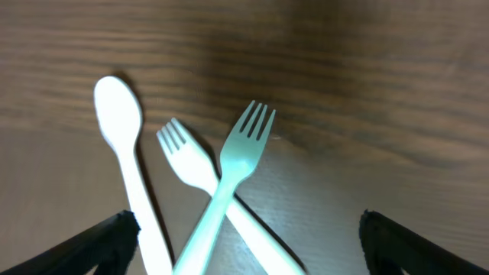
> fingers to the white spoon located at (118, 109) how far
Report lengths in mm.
Something like 147 millimetres.
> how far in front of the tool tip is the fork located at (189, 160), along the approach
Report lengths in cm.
Approximately 8.7 centimetres.
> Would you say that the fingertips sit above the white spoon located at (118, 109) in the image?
No.
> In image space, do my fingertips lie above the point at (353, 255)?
Yes.
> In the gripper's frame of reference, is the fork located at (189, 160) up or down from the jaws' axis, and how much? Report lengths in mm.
It's 23 millimetres down in the gripper's frame.
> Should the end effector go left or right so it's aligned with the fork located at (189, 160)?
Left, judging by the image.
